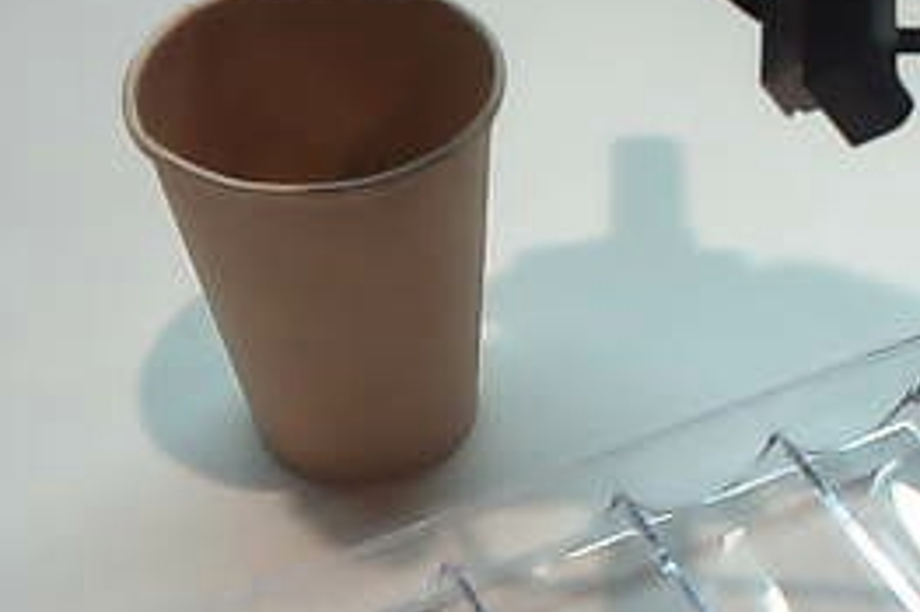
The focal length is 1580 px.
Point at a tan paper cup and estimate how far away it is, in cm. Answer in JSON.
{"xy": [313, 113], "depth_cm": 35.5}
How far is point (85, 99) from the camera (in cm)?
45.9
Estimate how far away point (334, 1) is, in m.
0.341
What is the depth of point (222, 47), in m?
0.333
